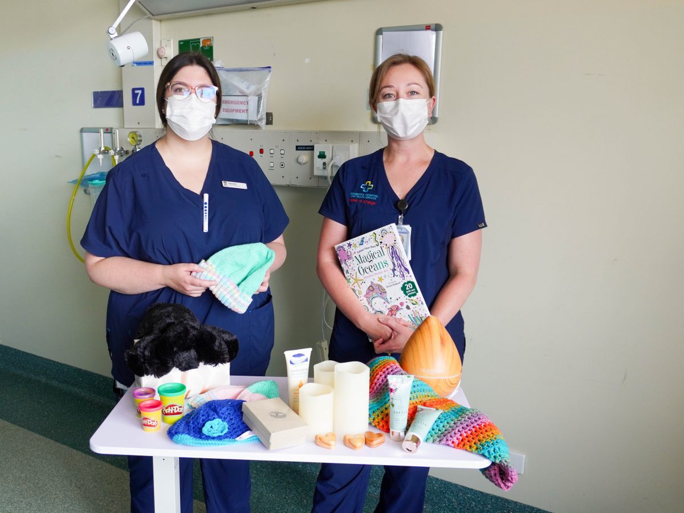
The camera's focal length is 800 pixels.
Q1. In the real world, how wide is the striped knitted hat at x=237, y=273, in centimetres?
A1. Something like 17.1 cm.

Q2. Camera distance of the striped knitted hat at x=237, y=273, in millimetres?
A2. That's 1945 mm.

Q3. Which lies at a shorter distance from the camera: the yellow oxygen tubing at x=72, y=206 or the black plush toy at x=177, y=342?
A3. The black plush toy.

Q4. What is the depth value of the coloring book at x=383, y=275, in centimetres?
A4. Maybe 200.8 cm.

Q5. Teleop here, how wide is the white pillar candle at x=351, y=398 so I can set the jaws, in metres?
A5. 0.064 m, roughly.

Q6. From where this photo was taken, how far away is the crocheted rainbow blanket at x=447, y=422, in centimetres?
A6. It's 159.1 cm away.

